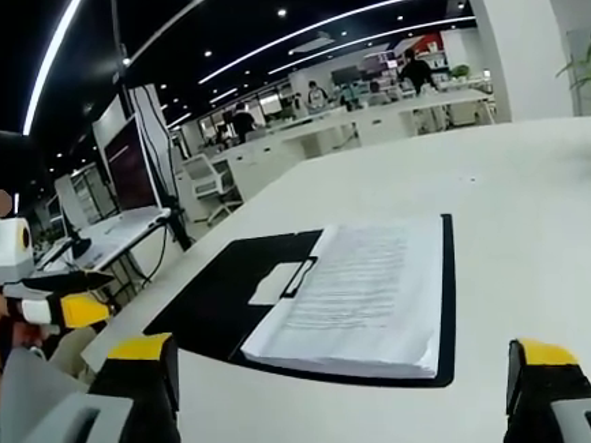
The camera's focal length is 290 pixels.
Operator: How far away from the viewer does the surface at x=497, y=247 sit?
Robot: ~31.5 cm
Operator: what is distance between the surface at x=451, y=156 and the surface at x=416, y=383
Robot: ~69.0 cm
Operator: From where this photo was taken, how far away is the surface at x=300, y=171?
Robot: ~114.4 cm
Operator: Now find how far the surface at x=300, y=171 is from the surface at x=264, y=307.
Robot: ~81.2 cm
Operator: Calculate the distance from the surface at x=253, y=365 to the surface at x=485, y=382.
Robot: ~24.5 cm
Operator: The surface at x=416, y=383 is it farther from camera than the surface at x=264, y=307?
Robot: no
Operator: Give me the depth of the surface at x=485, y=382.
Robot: ~17.4 cm
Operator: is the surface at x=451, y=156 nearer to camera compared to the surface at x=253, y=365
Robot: no
